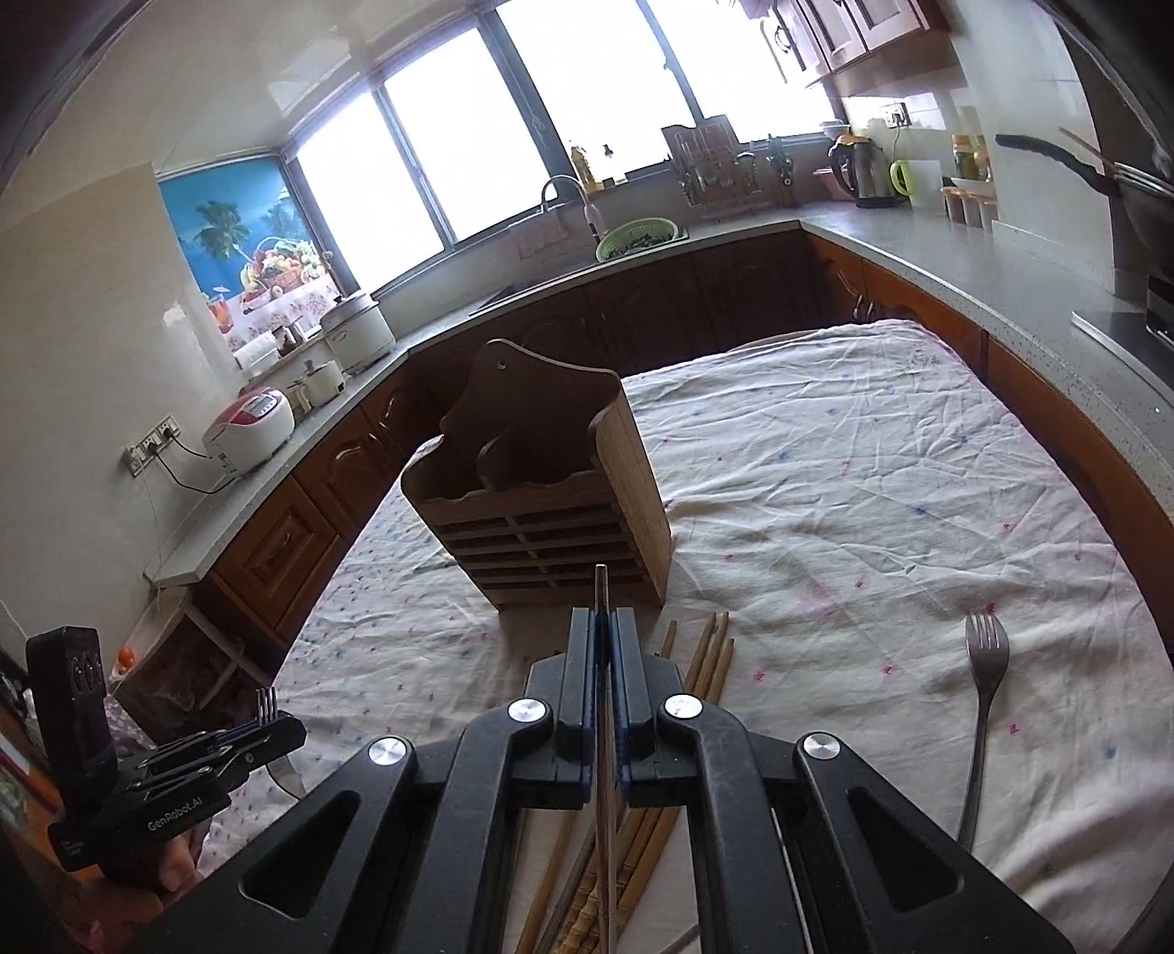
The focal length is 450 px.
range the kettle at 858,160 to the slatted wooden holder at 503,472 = 146.6 cm.
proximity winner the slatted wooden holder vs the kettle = The slatted wooden holder.
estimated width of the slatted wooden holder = 16.9 cm.
